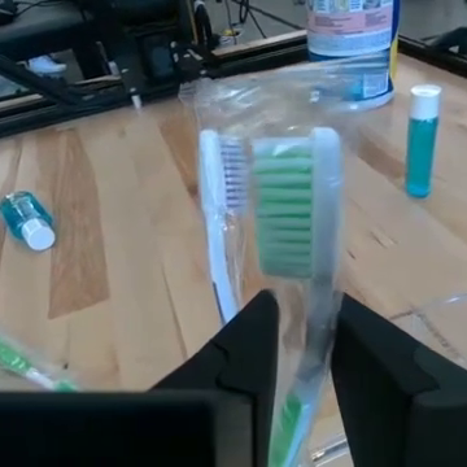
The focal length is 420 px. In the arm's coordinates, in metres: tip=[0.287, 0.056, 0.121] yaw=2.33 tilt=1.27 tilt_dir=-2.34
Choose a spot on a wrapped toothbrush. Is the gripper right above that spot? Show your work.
Wrapped toothbrush: at (293, 222)
Going straight down, the gripper lands at: (302, 306)
Error right in the picture: about 0.000 m
Error up in the picture: about -0.004 m
Picture right, in the arm's axes = (cos(yaw), sin(yaw)) = (cos(2.33), sin(2.33)) = (-0.688, 0.725)
Picture up, in the arm's axes = (-sin(yaw), cos(yaw)) = (-0.725, -0.688)
Move = error right * picture right + error up * picture up = 0.000 * (-0.688, 0.725) + (-0.004) * (-0.725, -0.688) = (0.003, 0.003) m
Target = tip + move = (0.287, 0.056) + (0.003, 0.003) = (0.290, 0.059) m
Distance to move = sqrt(0.003^2 + 0.003^2) = 0.004 m
Lined up (within 0.02 m)? 0.004 < 0.02, so yes
